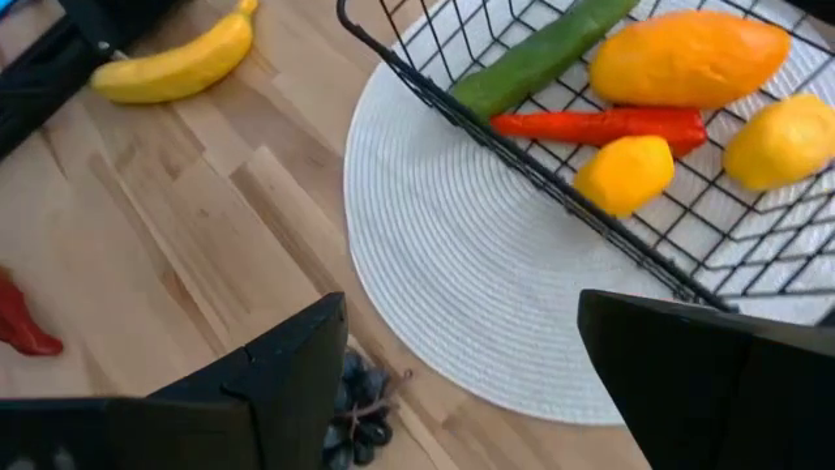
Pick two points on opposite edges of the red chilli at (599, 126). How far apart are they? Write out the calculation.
Real span ≈ 14.5 cm
Edge pixels: (492, 118), (705, 134)
Apparent span = √((705 - 492)² + (134 - 118)²) = 214 px
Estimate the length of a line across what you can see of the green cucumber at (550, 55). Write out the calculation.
Real span ≈ 3.5 cm
Edge pixels: (536, 33), (562, 72)
Apparent span = √((562 - 536)² + (72 - 33)²) = 47 px
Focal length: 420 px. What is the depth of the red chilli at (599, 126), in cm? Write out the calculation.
Depth = focal length · real span / apparent span = 420 · 14.5 / 214 = 28.5 cm
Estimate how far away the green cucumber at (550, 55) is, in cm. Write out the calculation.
Depth = focal length · real span / apparent span = 420 · 3.5 / 47 = 31.3 cm
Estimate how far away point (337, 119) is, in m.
0.373
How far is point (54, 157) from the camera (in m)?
0.437
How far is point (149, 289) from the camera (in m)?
0.371
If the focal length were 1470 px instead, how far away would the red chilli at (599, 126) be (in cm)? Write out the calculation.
Depth = focal length · real span / apparent span = 1470 · 14.5 / 214 = 99.6 cm
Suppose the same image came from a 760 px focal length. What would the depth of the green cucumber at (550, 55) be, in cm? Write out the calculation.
Depth = focal length · real span / apparent span = 760 · 3.5 / 47 = 56.6 cm
